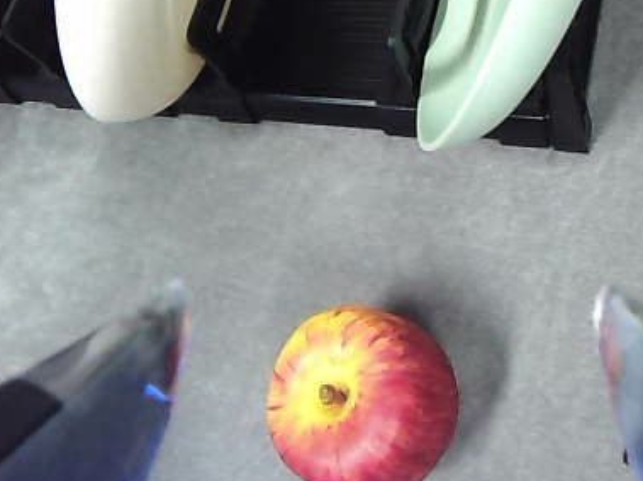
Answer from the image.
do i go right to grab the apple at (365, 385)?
nope
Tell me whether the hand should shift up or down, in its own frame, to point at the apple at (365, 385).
down
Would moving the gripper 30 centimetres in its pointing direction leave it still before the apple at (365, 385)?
nope
